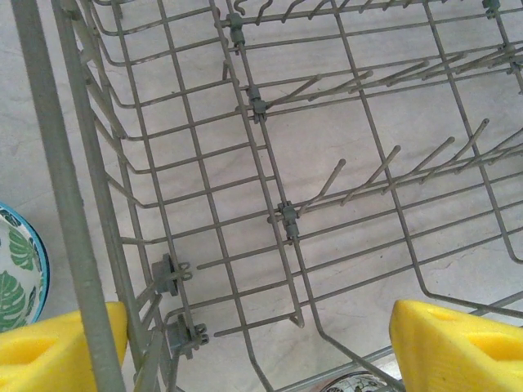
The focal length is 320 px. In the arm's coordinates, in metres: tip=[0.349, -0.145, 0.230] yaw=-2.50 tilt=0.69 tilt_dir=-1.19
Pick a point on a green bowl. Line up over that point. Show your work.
Green bowl: pixel (16, 278)
Where the gripper would land: (210, 283)
Offset right in the image ≈ -0.149 m
Offset up in the image ≈ 0.006 m
Image right, in the arm's axes = (cos(yaw), sin(yaw)) = (cos(-2.50), sin(-2.50)) = (-0.801, -0.598)
Image up, in the arm's axes = (-sin(yaw), cos(yaw)) = (0.598, -0.801)
Move = offset right × image right + offset up × image up = -0.149 × (-0.801, -0.598) + 0.006 × (0.598, -0.801) = (0.123, 0.084) m
New position = tip + move = (0.349, -0.145) + (0.123, 0.084) = (0.472, -0.061) m
Distance to move = √(0.123² + 0.084²) = 0.149 m
Lined up before the move (within 0.02 m)? 0.149 ≥ 0.02, so no
